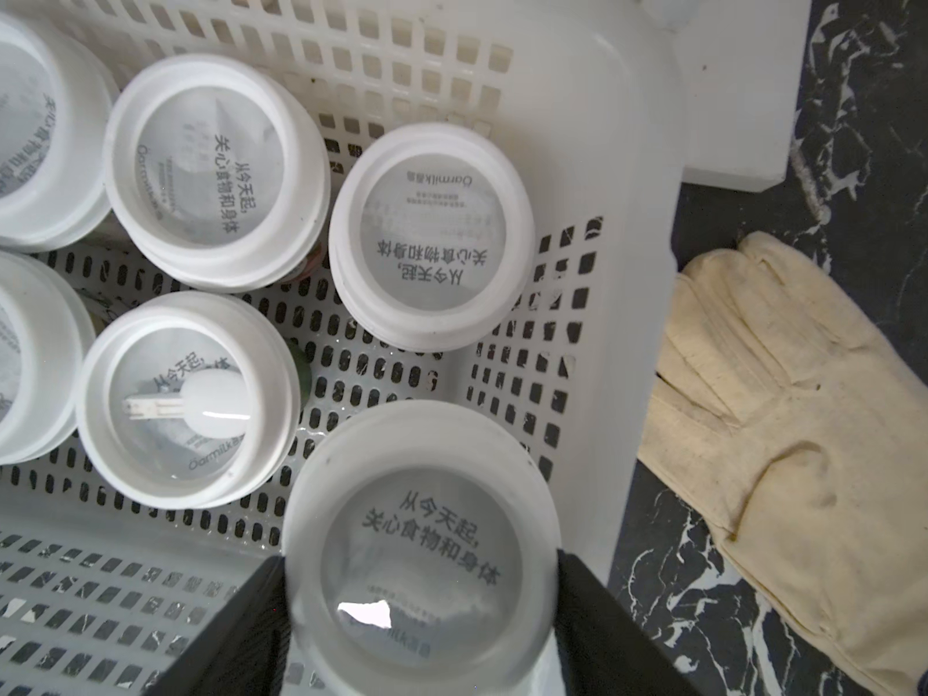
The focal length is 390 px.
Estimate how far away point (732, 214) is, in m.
0.21
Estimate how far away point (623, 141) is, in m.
0.11
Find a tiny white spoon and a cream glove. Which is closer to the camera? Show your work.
Tiny white spoon: at (196, 410), depth ≈ 13.5 cm
Cream glove: at (817, 422), depth ≈ 20.9 cm
Comparison: 13.5 < 20.9
Closer: tiny white spoon
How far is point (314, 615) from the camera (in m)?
0.08
